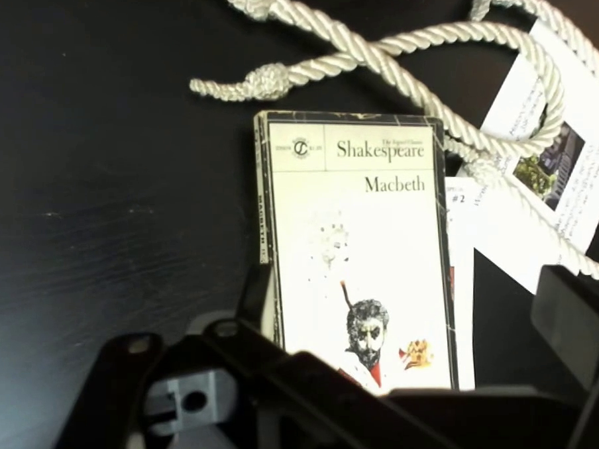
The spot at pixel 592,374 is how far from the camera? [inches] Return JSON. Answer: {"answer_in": 5.0}
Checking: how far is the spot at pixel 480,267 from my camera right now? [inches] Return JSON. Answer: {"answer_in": 12.5}
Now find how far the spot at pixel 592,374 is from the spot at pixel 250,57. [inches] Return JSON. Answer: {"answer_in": 8.6}
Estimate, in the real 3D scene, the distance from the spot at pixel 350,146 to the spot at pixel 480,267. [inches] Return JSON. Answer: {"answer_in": 5.2}
